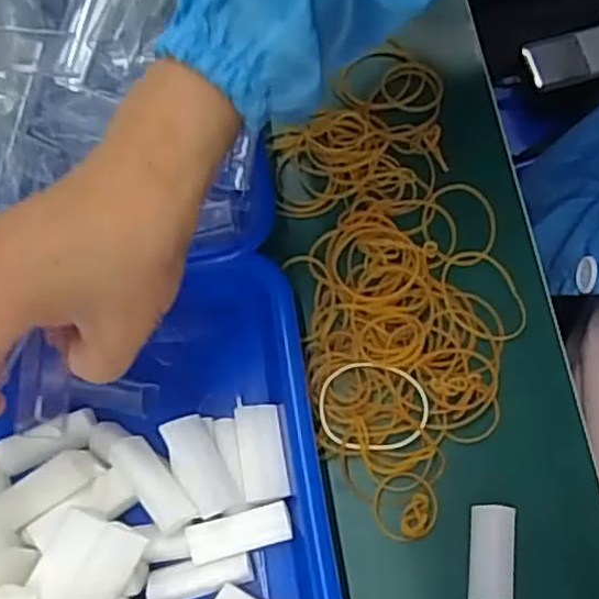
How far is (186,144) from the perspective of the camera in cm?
27.8

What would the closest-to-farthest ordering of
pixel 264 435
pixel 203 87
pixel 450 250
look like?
pixel 203 87
pixel 264 435
pixel 450 250

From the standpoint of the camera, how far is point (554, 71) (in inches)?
26.43

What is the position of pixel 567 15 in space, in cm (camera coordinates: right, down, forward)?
(26.2, -27.4, 70.2)

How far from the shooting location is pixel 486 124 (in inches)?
16.61

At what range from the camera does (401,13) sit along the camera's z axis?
290mm

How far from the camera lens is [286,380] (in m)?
0.366

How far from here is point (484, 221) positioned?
39.3 cm

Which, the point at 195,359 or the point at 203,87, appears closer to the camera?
the point at 203,87

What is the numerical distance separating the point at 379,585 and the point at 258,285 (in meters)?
0.161

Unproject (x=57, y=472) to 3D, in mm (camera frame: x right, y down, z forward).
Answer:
(-106, 79, 346)

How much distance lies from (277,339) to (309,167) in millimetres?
106

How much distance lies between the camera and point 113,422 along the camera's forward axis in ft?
1.202

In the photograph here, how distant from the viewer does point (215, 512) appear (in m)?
0.334

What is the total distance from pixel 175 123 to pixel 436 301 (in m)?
0.164

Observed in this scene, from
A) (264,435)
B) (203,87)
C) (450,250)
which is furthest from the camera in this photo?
(450,250)

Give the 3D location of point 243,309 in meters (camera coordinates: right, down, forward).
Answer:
(-0.026, 0.006, 0.375)

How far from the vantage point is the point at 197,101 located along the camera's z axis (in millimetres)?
275

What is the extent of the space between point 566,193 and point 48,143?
289 millimetres

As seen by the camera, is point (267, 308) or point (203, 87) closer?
point (203, 87)

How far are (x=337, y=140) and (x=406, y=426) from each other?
16.5 centimetres

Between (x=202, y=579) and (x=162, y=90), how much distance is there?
20.5 cm

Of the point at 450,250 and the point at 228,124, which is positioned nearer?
the point at 228,124
